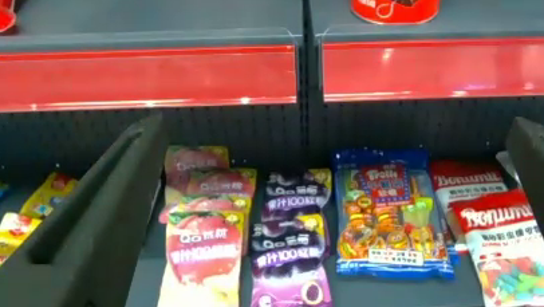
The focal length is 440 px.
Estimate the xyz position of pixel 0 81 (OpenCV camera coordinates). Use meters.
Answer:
(-0.190, -0.051, 0.325)

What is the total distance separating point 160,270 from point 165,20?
0.44 metres

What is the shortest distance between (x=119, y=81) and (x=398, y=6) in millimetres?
196

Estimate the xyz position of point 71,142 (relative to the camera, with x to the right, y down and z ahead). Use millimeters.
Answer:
(-350, -19, 806)

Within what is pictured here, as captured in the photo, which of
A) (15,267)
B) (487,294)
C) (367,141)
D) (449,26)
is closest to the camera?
(15,267)

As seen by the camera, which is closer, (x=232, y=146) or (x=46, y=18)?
(x=46, y=18)

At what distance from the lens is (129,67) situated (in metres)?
0.31

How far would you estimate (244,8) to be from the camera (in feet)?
1.10

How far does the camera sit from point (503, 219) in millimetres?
615

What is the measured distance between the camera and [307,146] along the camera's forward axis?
76.0 cm

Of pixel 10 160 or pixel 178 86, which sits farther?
pixel 10 160

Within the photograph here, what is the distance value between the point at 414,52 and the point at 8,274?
0.866 feet

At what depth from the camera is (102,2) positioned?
1.201 ft

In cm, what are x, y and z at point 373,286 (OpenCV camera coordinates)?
(13.9, 18.1, 59.7)

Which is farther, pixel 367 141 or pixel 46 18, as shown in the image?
pixel 367 141

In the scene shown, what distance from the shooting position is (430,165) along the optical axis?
739 mm

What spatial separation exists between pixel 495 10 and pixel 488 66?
0.05 meters

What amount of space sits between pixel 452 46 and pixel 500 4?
7.4 centimetres

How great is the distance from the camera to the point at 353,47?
0.945ft

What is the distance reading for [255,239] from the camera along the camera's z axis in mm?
668

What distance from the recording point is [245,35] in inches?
11.72

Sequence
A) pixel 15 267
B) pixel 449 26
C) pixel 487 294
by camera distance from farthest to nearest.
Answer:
1. pixel 487 294
2. pixel 449 26
3. pixel 15 267

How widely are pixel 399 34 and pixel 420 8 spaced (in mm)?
25
